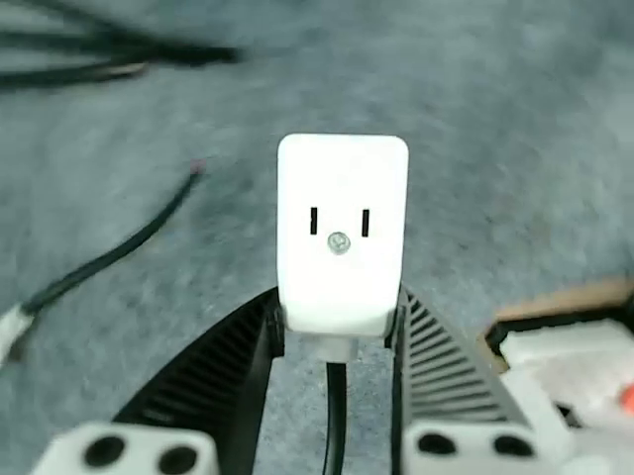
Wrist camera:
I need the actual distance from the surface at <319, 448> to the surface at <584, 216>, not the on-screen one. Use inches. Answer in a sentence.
Between the surface at <319, 448> and the surface at <584, 216>, the distance is 7.0 inches.

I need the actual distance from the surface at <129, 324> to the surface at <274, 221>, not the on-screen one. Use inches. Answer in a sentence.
Between the surface at <129, 324> and the surface at <274, 221>, the distance is 3.4 inches.

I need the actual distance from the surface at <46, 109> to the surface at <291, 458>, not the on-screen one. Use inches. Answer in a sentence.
Between the surface at <46, 109> and the surface at <291, 458>, the distance is 8.3 inches.

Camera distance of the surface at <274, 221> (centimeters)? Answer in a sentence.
From where the picture was taken, the surface at <274, 221> is about 18.3 centimeters away.

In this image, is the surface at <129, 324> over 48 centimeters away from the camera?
No.

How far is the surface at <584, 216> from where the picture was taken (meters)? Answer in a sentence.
The depth of the surface at <584, 216> is 0.186 meters.

